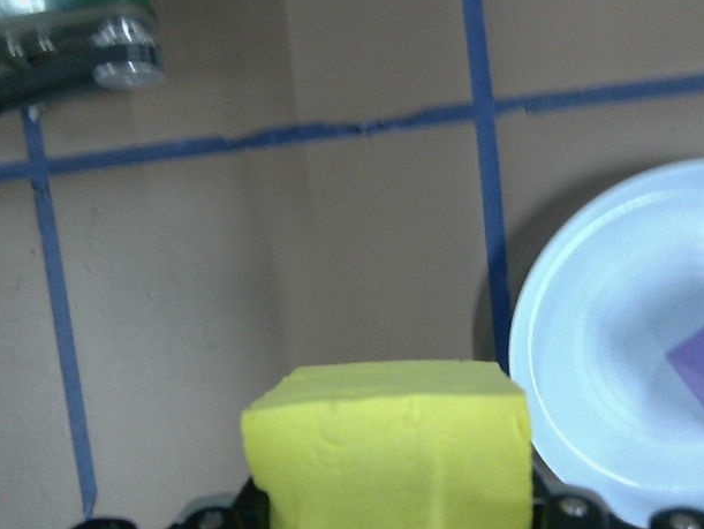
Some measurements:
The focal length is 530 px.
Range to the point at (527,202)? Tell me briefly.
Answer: Looks like 10.7 inches.
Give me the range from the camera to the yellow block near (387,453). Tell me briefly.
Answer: 4.9 inches, roughly.
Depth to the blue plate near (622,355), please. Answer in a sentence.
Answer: Its depth is about 10.7 inches.
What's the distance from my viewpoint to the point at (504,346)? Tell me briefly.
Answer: Roughly 11.1 inches from the viewpoint.
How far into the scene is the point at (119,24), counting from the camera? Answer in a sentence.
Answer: The depth is 8.3 inches.
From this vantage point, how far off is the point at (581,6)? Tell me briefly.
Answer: Around 10.2 inches.
